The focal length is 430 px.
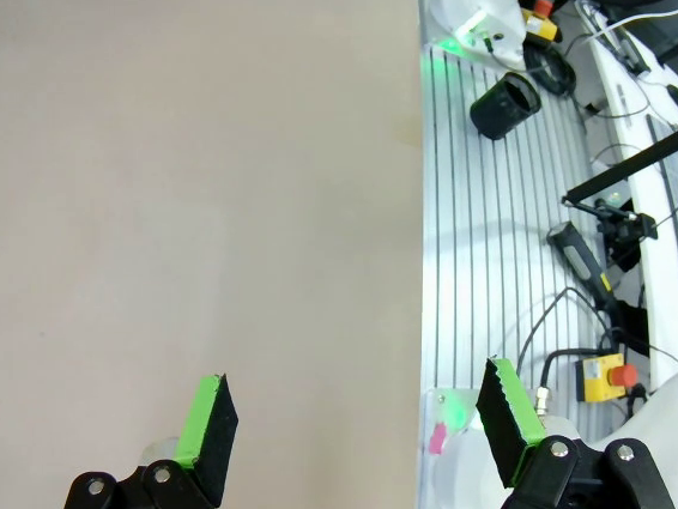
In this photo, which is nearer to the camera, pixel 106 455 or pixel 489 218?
pixel 106 455

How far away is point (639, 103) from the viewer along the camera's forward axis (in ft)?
2.686

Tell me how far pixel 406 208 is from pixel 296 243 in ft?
0.417

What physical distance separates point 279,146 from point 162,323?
0.664 feet

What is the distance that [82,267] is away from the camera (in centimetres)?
32.4

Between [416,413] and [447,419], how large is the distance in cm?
18.3

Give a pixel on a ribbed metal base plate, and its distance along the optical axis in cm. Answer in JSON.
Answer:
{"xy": [490, 253], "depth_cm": 65.7}

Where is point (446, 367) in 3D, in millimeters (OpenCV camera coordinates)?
(148, 155, 574)

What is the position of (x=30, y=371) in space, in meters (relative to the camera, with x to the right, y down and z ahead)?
(-0.254, 0.094, 0.285)

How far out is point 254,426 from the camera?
33.8 cm

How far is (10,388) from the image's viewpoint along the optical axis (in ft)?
0.899

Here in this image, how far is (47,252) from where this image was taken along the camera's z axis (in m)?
0.316

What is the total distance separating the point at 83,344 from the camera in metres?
0.308

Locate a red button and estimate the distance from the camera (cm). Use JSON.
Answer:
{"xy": [628, 375], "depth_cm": 57.4}

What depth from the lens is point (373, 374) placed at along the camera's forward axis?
38.6cm

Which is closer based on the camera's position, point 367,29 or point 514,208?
point 367,29

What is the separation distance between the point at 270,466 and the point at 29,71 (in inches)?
18.13

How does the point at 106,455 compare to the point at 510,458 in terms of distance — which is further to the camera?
the point at 106,455

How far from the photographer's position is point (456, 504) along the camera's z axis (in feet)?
1.585
